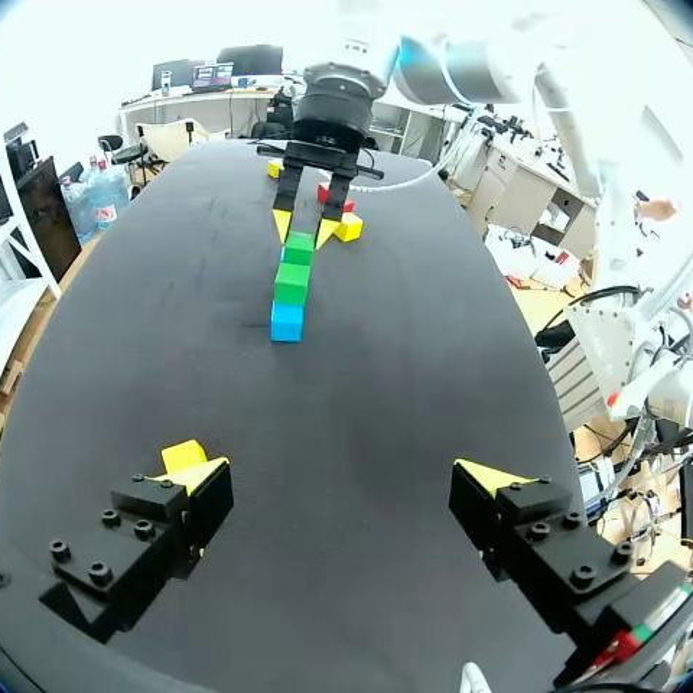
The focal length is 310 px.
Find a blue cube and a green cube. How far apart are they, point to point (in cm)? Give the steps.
Blue cube: at (286, 316), depth ≈ 29.0 cm
Green cube: at (292, 277), depth ≈ 28.1 cm
Offset across the image ≈ 3.7 cm
Depth offset = 29.0 - 28.1 = 0.9 cm
Straight-line distance = √(offset across the image² + depth offset²) = √(3.7² + 0.9²) = 3.8 cm
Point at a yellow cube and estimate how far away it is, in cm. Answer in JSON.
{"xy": [184, 455], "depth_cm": 20.0}
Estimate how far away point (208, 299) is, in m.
0.326
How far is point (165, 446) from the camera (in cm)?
22.6
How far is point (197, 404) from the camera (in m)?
0.254
